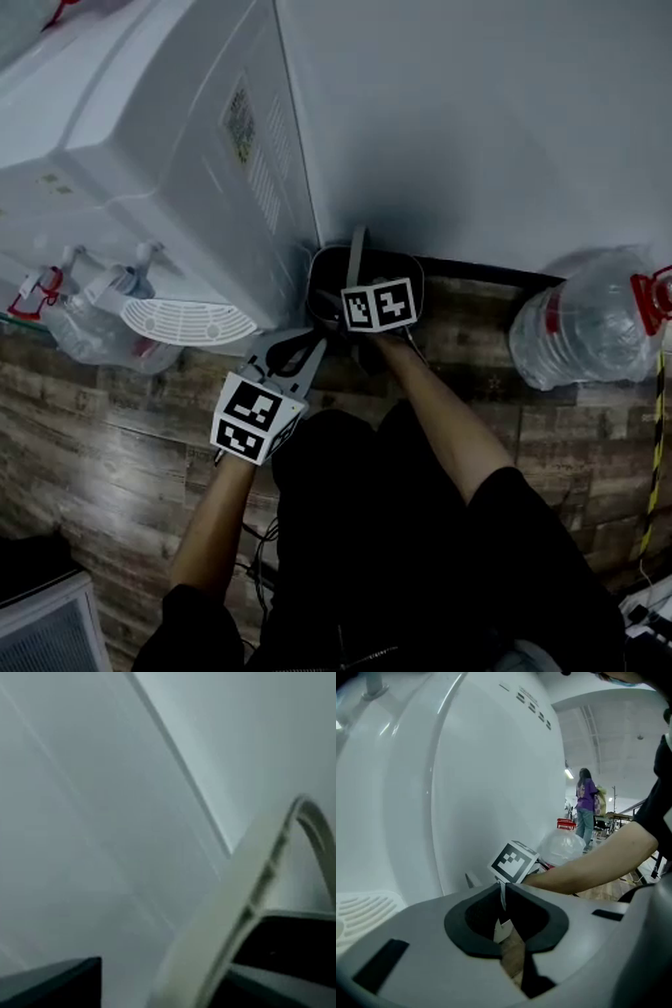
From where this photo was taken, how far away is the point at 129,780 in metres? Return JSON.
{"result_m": 0.192}
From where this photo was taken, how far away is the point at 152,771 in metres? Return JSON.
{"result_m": 0.197}
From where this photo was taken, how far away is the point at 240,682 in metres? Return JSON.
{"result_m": 0.127}
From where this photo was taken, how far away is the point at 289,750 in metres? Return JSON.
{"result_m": 0.138}
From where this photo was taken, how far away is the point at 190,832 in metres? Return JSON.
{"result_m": 0.226}
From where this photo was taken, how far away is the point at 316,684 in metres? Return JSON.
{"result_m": 0.101}
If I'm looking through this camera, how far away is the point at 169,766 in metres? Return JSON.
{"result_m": 0.201}
